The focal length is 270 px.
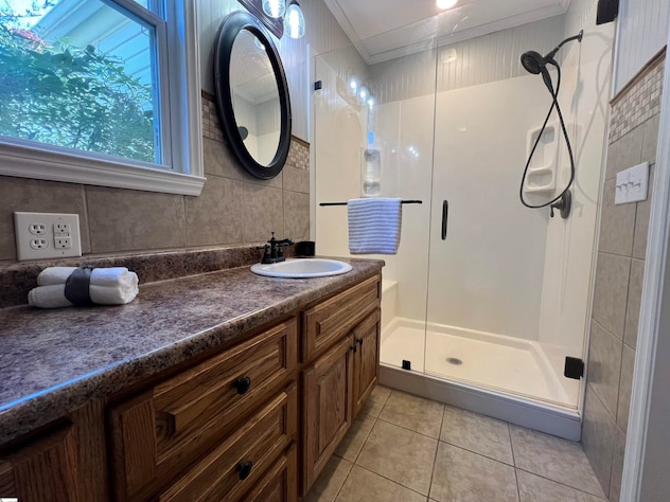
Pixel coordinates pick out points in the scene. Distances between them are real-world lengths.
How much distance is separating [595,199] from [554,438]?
1210 mm

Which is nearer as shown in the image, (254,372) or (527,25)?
(254,372)

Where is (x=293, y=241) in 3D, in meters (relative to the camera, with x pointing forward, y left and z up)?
(1.52, 0.23, 0.05)

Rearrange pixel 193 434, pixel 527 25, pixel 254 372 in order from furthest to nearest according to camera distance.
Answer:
pixel 527 25, pixel 254 372, pixel 193 434

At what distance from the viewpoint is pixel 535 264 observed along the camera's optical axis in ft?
6.87

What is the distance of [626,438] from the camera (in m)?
0.94

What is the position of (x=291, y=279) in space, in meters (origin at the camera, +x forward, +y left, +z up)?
(0.99, 0.16, -0.10)

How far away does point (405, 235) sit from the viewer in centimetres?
256

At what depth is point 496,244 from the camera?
7.27 ft

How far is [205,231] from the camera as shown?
3.64ft

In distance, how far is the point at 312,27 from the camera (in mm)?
1706

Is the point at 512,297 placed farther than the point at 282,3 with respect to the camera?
Yes

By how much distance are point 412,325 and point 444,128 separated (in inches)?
69.7

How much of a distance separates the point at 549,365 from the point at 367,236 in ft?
4.85

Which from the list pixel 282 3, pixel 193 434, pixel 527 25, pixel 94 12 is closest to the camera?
pixel 193 434

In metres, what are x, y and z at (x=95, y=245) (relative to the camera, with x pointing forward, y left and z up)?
(0.80, 0.71, 0.02)

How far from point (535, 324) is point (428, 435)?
1384mm

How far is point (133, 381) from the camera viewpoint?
16.0 inches

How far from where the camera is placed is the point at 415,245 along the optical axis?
2523 millimetres

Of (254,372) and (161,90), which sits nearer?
(254,372)

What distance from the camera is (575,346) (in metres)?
1.45

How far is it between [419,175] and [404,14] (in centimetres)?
117

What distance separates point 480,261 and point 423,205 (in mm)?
684
